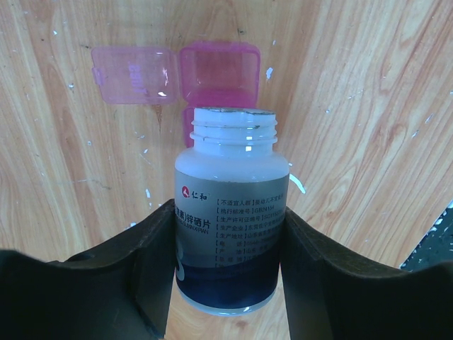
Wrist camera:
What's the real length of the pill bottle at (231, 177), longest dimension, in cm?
The longest visible dimension of the pill bottle at (231, 177) is 8.5 cm.
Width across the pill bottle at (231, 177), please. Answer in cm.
For the pill bottle at (231, 177), the width is 4.5 cm.
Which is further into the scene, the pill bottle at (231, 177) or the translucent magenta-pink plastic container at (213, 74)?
Of the pill bottle at (231, 177) and the translucent magenta-pink plastic container at (213, 74), the one sitting further away is the translucent magenta-pink plastic container.
